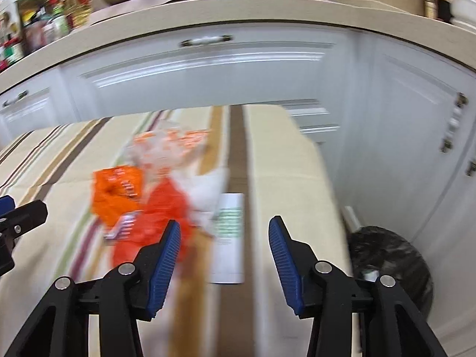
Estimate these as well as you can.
What gripper opening do I need for the paper slip? In centimeters, please.
2.4 cm

Tell me how far into the scene the paper slip sits, measured from the camera.
(A) 17.8 cm
(B) 31.9 cm
(A)

Judging from the image, how far is the paper slip at (228,244) from the orange bag at (117,186)?
(A) 12.2 cm
(B) 8.5 cm
(A)

